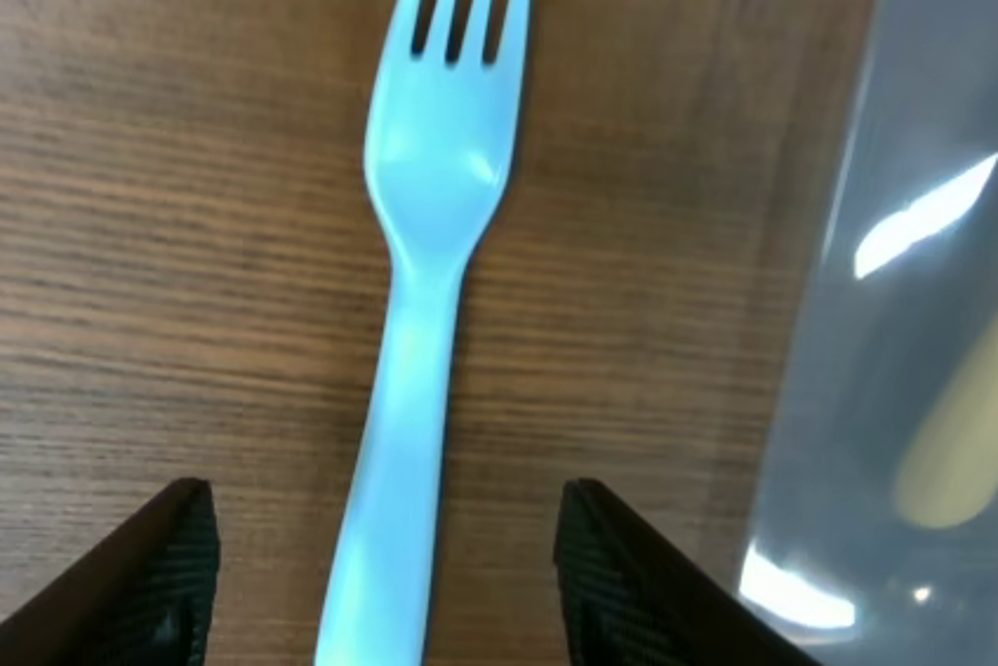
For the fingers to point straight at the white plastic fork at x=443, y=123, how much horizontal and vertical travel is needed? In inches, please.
Right: 0.3 inches, then up: 1.3 inches
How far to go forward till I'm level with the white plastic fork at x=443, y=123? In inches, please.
About 2.1 inches
